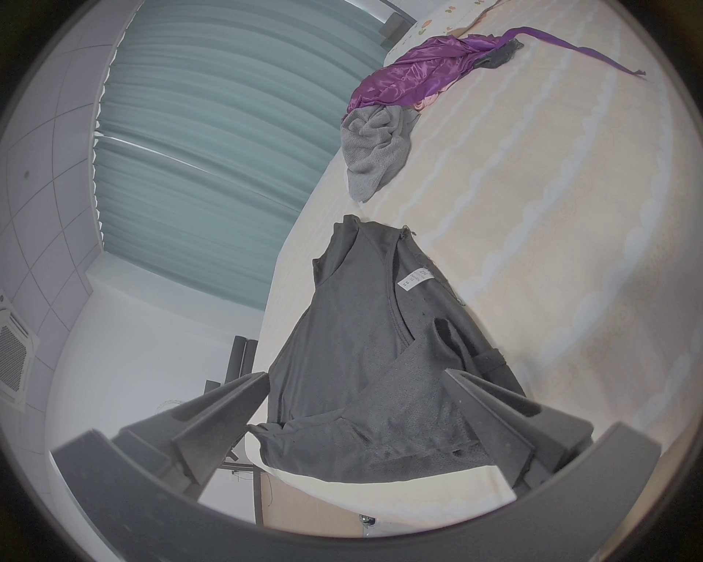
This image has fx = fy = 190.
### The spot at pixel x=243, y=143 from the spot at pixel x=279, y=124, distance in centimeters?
roughly 34.0 centimetres

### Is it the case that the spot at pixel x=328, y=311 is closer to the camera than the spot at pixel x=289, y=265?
yes

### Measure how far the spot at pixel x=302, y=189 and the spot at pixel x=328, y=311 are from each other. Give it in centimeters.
153.7 centimetres

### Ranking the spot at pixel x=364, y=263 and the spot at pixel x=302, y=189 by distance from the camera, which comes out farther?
I'd go with the spot at pixel x=302, y=189.

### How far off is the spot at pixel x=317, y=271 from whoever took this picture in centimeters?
I'd estimate 44.1 centimetres.

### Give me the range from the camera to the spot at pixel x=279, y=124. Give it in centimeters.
Looks like 115.7 centimetres.

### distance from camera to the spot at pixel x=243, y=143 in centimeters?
Approximately 120.2 centimetres.

